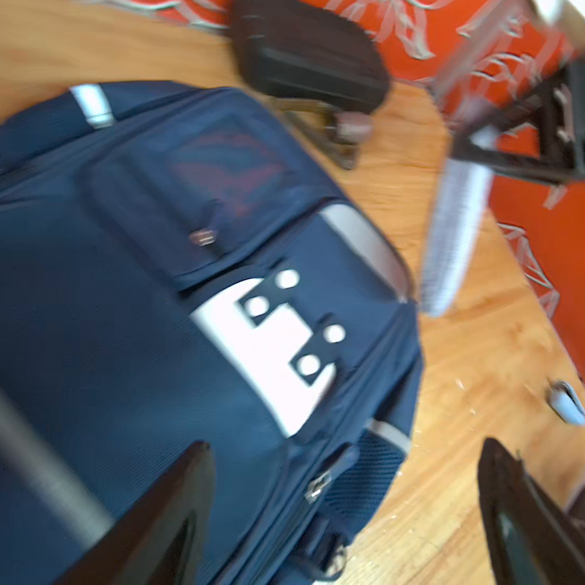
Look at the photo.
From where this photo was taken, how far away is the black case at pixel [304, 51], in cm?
I'd say 47.8 centimeters.

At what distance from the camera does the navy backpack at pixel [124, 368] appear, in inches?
I'd say 8.5 inches.

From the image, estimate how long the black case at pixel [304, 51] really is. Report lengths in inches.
It's 9.5 inches long.

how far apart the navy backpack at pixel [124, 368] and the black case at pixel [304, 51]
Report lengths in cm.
Close to 42.0 centimeters.

